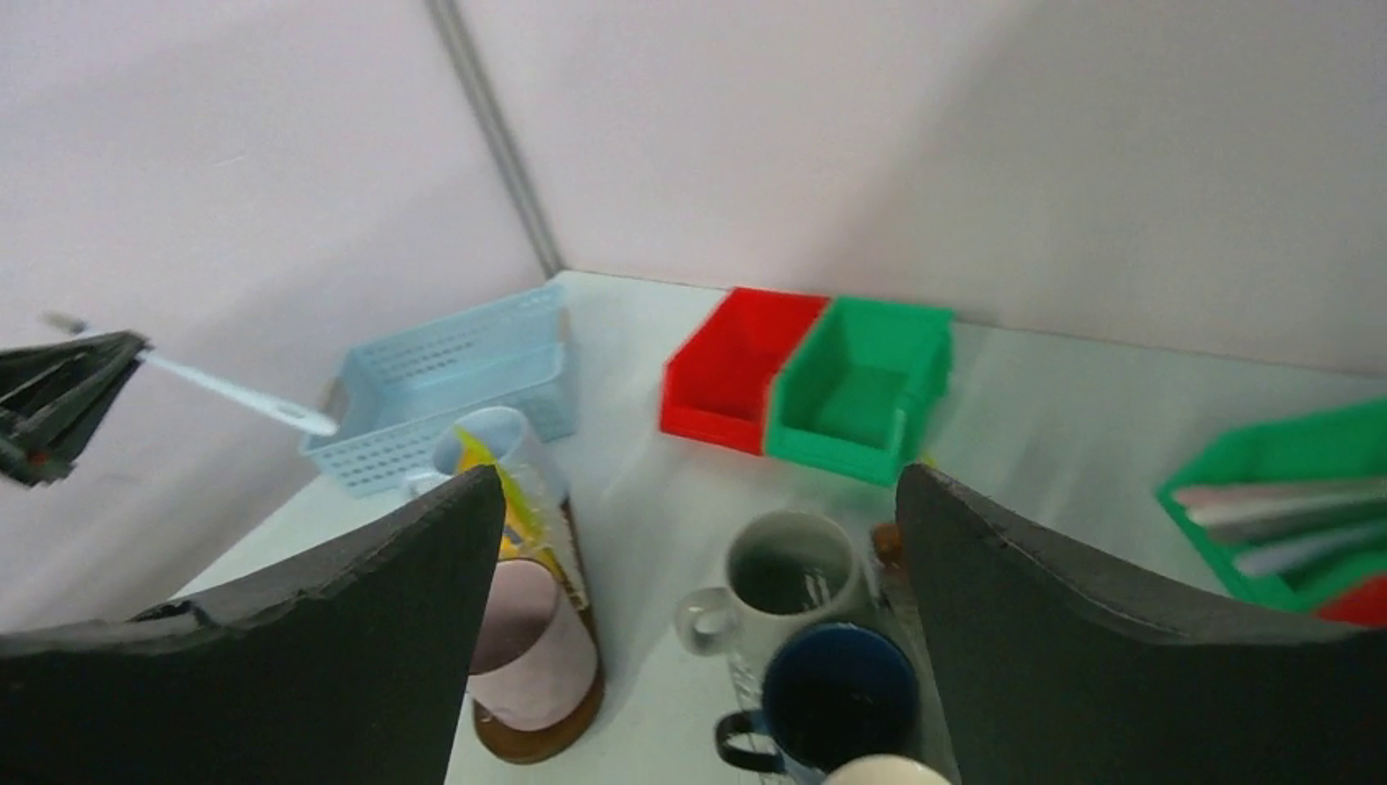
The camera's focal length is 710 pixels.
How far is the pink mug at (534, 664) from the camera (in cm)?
46.1
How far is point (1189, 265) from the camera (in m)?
0.604
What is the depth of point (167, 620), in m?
0.066
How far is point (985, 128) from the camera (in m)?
0.629
